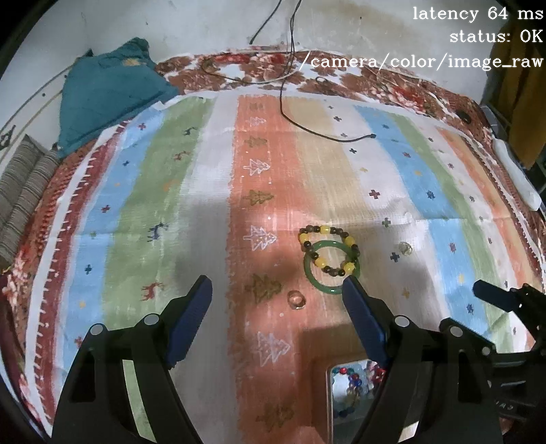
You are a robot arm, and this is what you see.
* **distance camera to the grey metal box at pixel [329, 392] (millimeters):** 125
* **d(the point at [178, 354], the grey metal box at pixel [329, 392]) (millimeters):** 131
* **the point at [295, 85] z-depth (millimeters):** 526
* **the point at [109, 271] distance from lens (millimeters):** 218
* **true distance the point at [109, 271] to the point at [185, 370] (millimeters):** 170
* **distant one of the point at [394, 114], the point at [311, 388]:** point at [394, 114]
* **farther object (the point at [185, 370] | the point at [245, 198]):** point at [245, 198]
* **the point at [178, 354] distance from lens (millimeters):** 64
